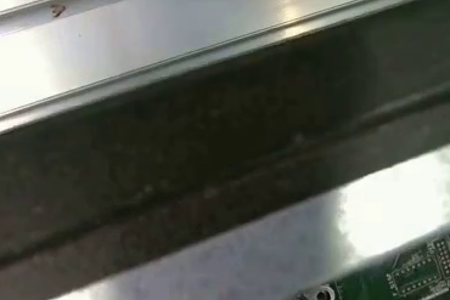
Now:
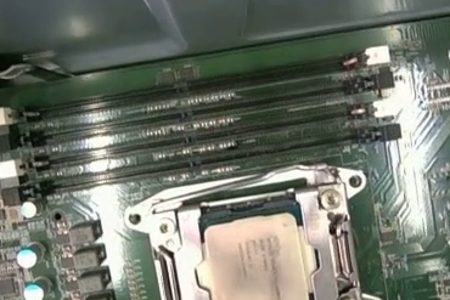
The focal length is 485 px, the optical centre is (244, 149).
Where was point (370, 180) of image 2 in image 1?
[338, 292]
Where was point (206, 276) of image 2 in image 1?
out of view
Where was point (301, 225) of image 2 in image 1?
out of view
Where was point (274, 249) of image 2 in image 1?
out of view
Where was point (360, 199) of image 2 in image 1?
out of view
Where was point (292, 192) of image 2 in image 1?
out of view
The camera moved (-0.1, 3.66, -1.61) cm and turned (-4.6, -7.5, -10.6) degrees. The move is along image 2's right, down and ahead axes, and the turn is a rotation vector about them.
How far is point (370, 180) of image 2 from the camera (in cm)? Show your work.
In image 1: (338, 292)
Lens distortion: small
Without the rotation = (338, 292) rotated by (4.6, 7.5, 10.6) degrees = (378, 275)
Shift in y = 275 - 180 = 95 px
Pixels from centre = 275 - 149 = 126 px
Depth = (focal length * move down - pixels from centre * move ahead) / shift = (485 * 3.66 - 126 * (-1.61)) / 95 = (1775.1 - (-202.86)) / 95 = 1977.96 / 95 = 20.8 cm
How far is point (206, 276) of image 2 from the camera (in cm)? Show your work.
In image 1: out of view, so can't triangulate
Depth by eye: about 19.9 cm
